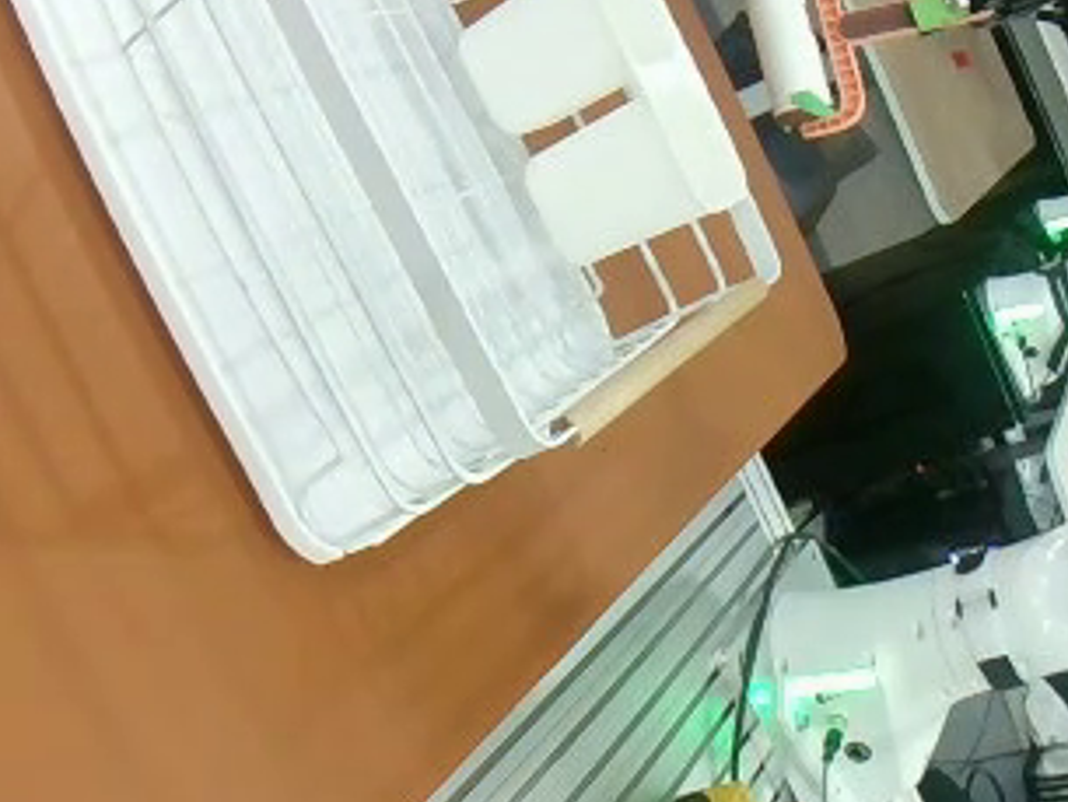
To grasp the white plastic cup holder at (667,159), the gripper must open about 7.2 cm.
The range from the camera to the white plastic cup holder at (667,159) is 65.0 cm.
